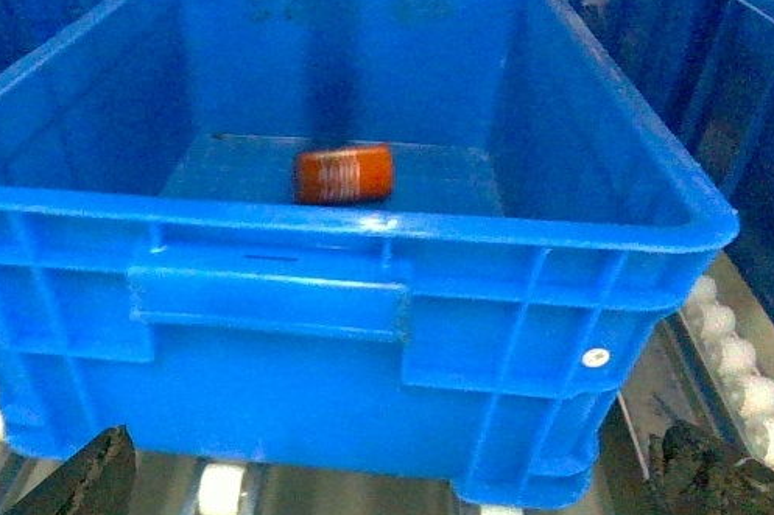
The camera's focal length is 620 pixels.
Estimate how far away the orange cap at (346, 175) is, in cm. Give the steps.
Actual span ≈ 8.3 cm
Edge pixels: (295, 180), (392, 171)
Span in the image = sqrt((392 - 295)^2 + (180 - 171)^2) = 97 px
Depth = focal length * actual span / span in the image = 620 * 8.3 / 97 = 53.1 cm
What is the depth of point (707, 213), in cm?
21.5
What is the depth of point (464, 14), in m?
0.54
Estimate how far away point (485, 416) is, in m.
0.27
